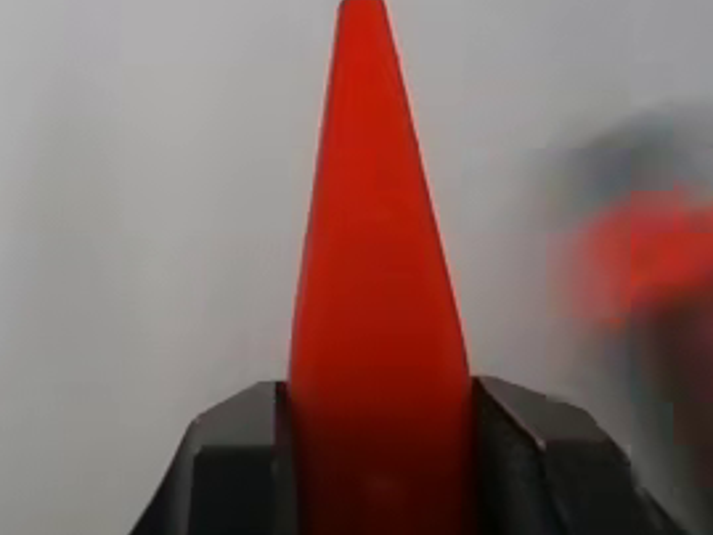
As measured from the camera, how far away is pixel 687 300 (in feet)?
0.472

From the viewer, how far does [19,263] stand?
0.446 ft

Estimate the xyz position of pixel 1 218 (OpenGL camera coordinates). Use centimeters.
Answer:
(-4.8, 0.7, -14.0)

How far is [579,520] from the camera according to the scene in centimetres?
7.0

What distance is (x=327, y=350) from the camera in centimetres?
9.0

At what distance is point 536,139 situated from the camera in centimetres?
16.1

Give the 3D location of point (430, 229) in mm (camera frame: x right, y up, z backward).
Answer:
(7, 3, -99)

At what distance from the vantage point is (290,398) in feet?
0.293

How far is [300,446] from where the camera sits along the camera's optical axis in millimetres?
86

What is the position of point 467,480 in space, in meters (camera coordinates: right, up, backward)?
(0.009, -0.018, -0.085)

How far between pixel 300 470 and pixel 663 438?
0.207ft

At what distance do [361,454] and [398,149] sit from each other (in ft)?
0.105

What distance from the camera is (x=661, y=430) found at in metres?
0.132

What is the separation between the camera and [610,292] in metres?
0.145
